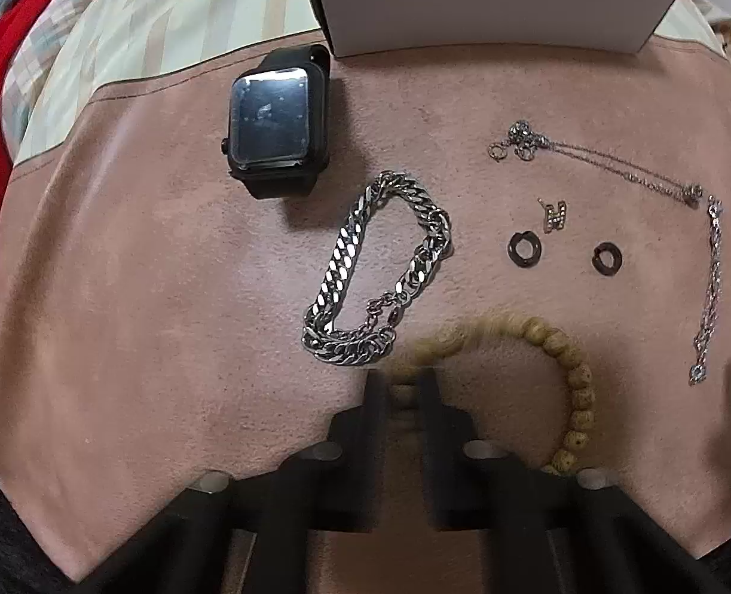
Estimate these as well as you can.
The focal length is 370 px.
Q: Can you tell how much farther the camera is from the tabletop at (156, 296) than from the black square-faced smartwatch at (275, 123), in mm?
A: Approximately 45 mm.
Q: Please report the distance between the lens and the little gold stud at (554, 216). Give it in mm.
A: Approximately 132 mm.
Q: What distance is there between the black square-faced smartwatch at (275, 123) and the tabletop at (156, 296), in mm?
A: Approximately 97 mm.
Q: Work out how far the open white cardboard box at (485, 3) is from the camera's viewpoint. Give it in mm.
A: Approximately 119 mm.
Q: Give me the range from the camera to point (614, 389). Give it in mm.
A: Approximately 120 mm.
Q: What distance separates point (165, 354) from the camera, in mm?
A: Approximately 144 mm.
